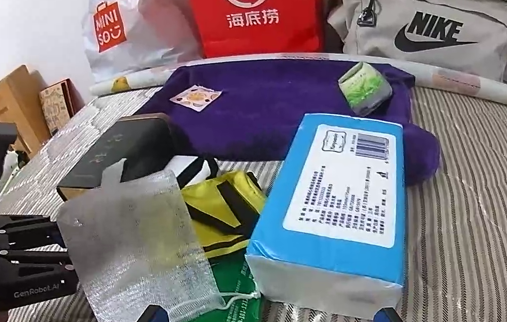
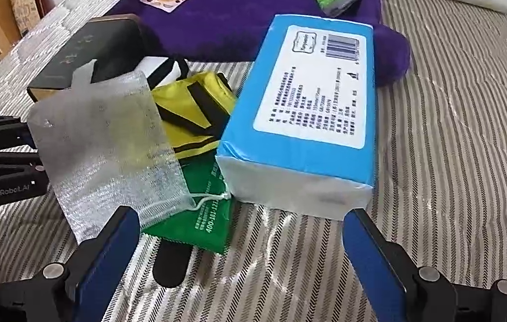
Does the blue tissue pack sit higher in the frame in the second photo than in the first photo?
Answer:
Yes
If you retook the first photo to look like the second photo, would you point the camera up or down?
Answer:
Down
